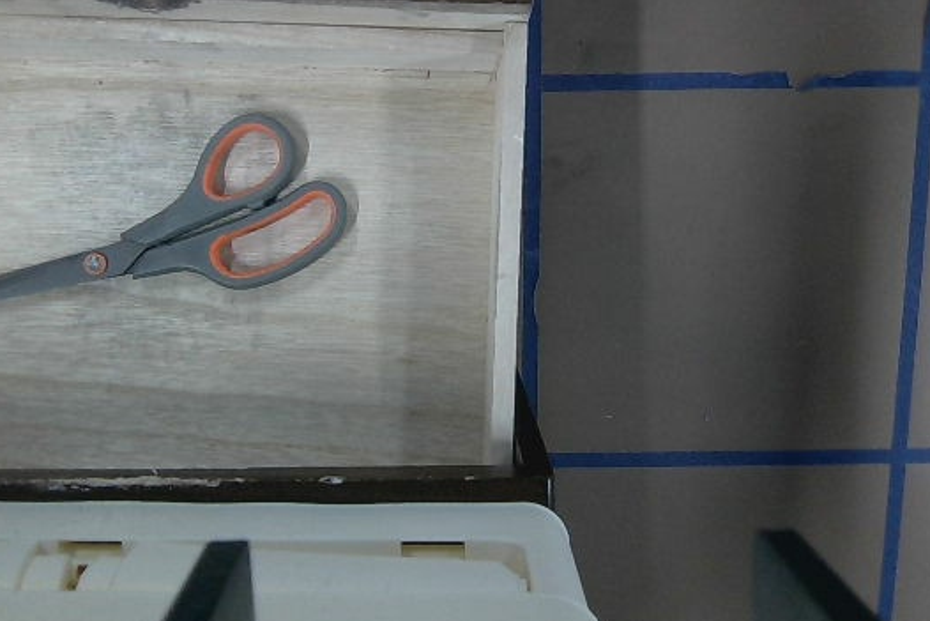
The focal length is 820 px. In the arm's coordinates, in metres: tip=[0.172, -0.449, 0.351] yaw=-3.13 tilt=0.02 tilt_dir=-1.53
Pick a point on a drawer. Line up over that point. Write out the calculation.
Drawer: at (510, 232)
Going straight down, the gripper lands at: (465, 335)
Gap right in the picture ≈ 0.020 m
Gap up in the picture ≈ 0.050 m
Picture right, in the arm's axes = (cos(yaw), sin(yaw)) = (cos(-3.13), sin(-3.13)) = (-1.000, -0.012)
Picture up, in the arm's axes = (-sin(yaw), cos(yaw)) = (0.012, -1.000)
Move = gap right × picture right + gap up × picture up = 0.020 × (-1.000, -0.012) + 0.050 × (0.012, -1.000) = (-0.019, -0.050) m
Target = tip + move = (0.172, -0.449) + (-0.019, -0.050) = (0.153, -0.499) m
Distance to move = √((-0.019)² + (-0.050)²) = 0.053 m
Already lined up (within 0.02 m)? 0.053 ≥ 0.02, so no
